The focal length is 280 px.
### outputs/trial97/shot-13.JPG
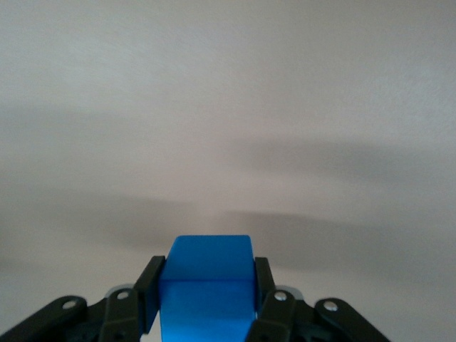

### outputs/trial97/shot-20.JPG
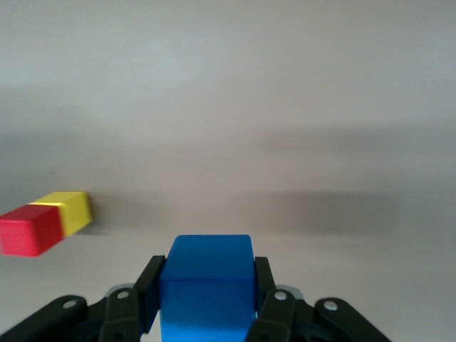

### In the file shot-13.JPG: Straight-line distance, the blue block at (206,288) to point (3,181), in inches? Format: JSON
{"estimate_in": 10.7}

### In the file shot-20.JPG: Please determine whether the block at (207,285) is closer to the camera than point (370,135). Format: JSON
{"estimate": true}

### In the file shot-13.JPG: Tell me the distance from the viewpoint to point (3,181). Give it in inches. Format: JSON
{"estimate_in": 11.1}

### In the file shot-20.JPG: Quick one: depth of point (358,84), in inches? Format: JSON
{"estimate_in": 12.5}

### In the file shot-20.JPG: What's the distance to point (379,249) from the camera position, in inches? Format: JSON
{"estimate_in": 14.5}

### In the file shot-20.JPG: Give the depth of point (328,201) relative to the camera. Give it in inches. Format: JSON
{"estimate_in": 14.2}

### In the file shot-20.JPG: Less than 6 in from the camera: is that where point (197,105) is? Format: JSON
{"estimate": false}

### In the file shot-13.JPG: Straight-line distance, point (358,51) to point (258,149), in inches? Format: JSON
{"estimate_in": 4.7}

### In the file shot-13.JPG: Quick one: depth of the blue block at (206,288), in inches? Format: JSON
{"estimate_in": 5.2}

